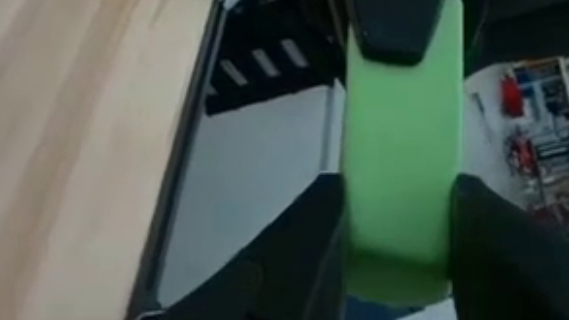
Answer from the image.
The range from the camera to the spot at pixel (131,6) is 17.4 inches.
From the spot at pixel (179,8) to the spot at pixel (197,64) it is 1.8 inches.
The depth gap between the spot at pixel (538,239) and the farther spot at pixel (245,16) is 24.0 inches.
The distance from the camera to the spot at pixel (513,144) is 186.5 inches.
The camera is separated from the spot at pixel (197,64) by 19.6 inches.
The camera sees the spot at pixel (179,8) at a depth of 19.5 inches.
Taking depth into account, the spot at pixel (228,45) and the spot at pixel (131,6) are 11.3 inches apart.
